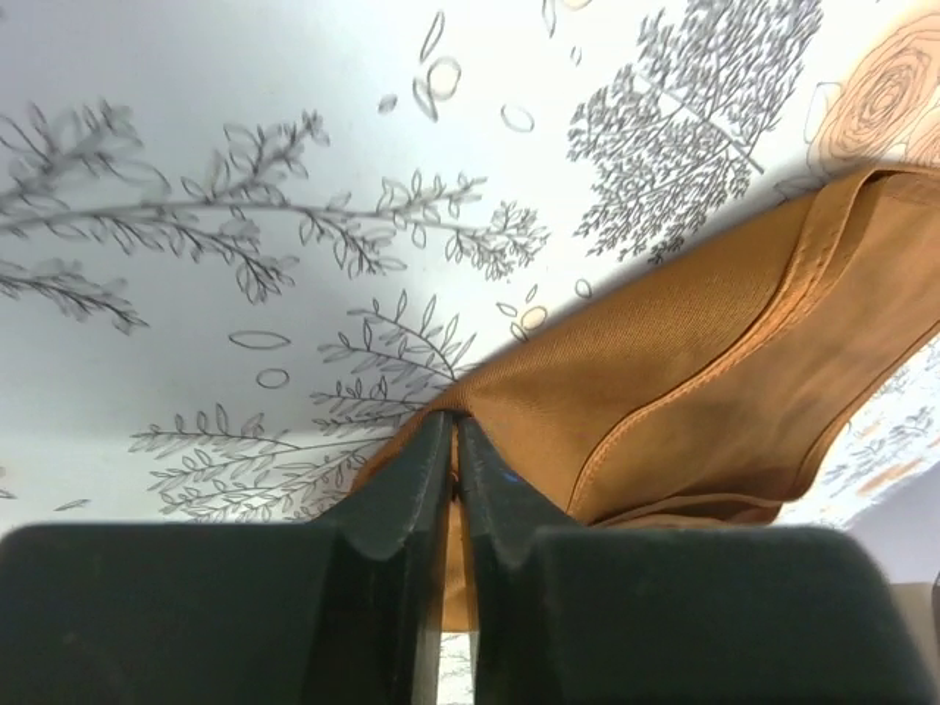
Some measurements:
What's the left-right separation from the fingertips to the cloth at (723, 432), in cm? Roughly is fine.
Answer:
11 cm to the right.
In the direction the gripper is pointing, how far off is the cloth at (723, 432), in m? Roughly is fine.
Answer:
0.05 m.
